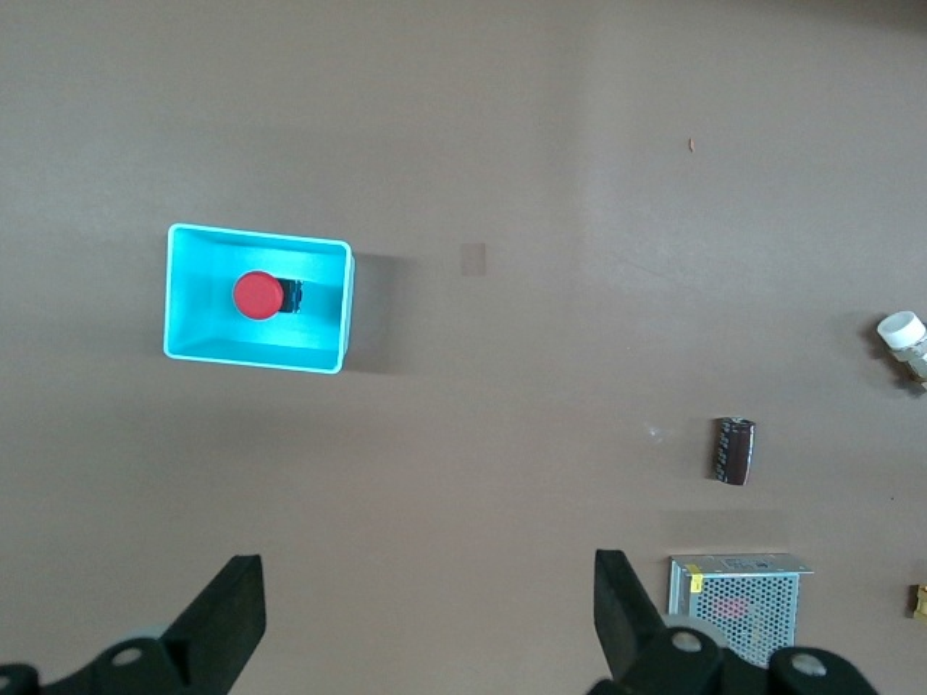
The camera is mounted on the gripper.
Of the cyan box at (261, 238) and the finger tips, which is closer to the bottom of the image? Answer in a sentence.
The finger tips are closer to the bottom edge than the cyan box at (261, 238).

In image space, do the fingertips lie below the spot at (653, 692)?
No.

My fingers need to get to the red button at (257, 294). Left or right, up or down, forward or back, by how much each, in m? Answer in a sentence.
Seen from the gripper's frame, the fingertips reach the red button at (257, 294) by moving 0.158 m to the left, 0.084 m up and 0.288 m forward.

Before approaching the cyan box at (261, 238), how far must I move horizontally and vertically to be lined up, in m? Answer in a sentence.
The sideways and vertical offset from the gripper's axis to the cyan box at (261, 238) is 0.161 m to the left and 0.131 m up.

